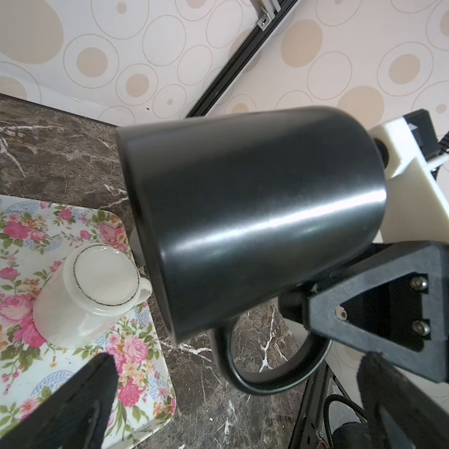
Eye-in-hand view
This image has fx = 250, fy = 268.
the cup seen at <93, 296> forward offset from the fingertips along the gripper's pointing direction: 0.13 m
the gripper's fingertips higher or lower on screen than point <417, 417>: higher
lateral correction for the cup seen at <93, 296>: left
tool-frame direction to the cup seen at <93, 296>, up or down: down
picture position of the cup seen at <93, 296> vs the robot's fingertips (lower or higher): higher
